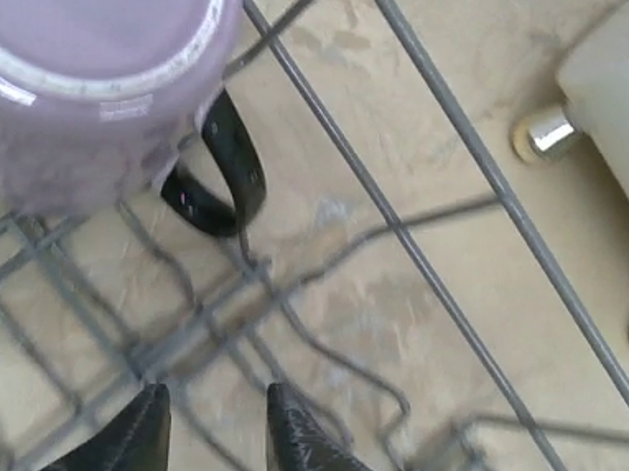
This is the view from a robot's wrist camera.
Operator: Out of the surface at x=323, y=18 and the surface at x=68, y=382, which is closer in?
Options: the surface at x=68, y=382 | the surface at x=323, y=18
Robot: the surface at x=68, y=382
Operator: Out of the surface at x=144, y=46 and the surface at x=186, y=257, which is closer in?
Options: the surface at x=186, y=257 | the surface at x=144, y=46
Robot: the surface at x=144, y=46
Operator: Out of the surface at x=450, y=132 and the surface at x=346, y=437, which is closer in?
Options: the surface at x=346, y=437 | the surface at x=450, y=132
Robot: the surface at x=346, y=437
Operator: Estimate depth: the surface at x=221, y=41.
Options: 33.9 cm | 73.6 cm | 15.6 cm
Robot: 15.6 cm
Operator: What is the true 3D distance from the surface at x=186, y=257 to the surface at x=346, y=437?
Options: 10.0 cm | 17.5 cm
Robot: 10.0 cm
